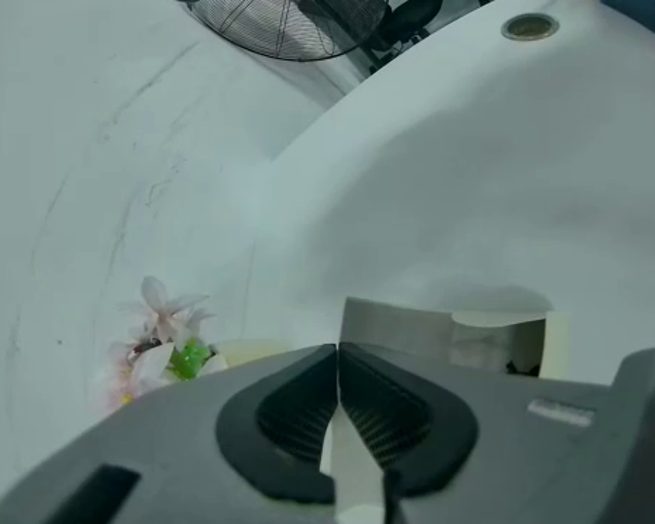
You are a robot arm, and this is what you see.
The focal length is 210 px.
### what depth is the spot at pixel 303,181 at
31.2 cm

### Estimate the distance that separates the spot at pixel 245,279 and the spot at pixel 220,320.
7.9 cm

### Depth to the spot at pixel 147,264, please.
24.1 cm

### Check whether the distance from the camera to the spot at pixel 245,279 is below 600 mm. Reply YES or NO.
YES

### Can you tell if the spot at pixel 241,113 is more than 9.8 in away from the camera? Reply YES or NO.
YES

